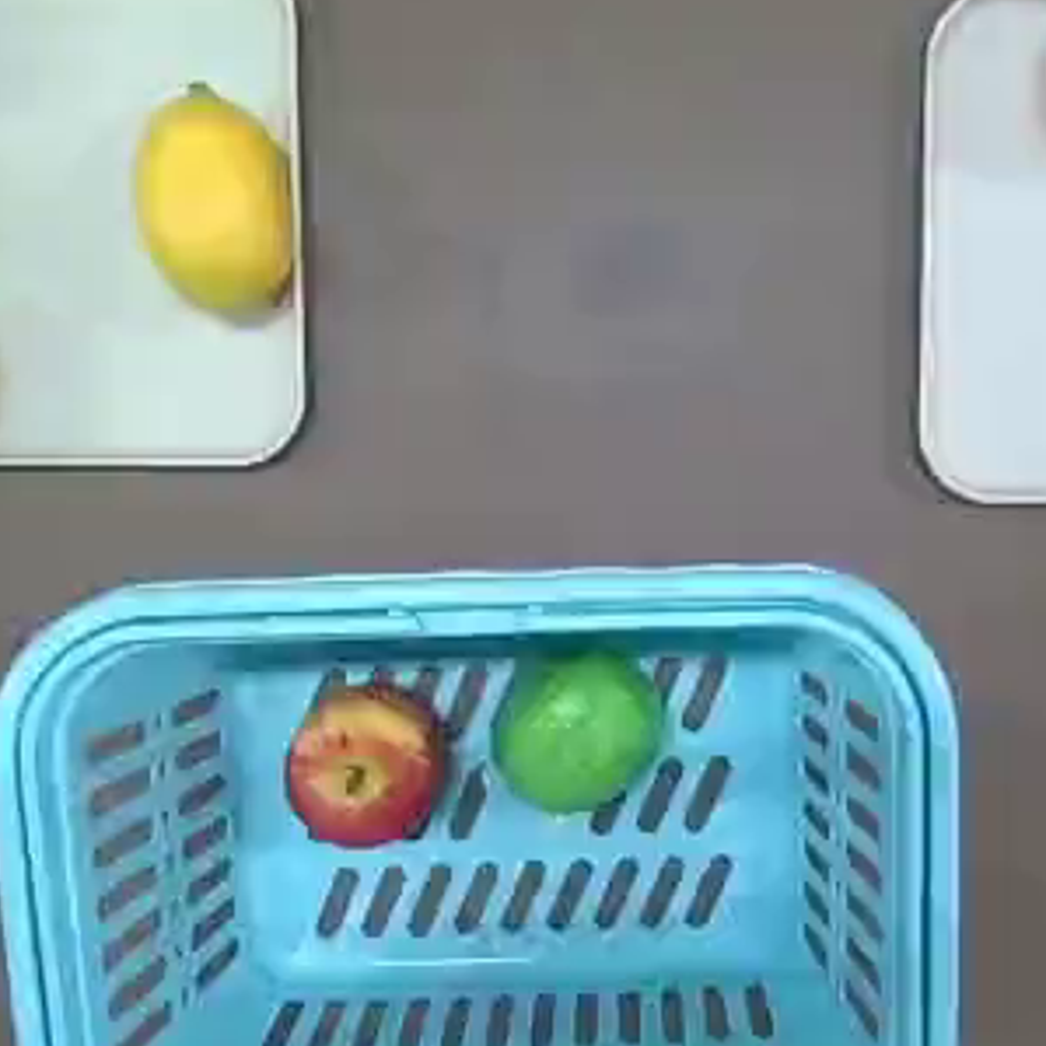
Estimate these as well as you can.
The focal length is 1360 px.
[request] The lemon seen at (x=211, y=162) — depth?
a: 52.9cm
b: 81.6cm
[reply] a
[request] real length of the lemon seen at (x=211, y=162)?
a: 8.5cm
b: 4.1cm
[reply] a
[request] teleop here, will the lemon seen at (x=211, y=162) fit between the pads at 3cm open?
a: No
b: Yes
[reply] a
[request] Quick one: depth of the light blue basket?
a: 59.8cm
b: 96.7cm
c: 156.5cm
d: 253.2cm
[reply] a
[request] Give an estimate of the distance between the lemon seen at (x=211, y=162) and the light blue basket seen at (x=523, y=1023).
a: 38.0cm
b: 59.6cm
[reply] a
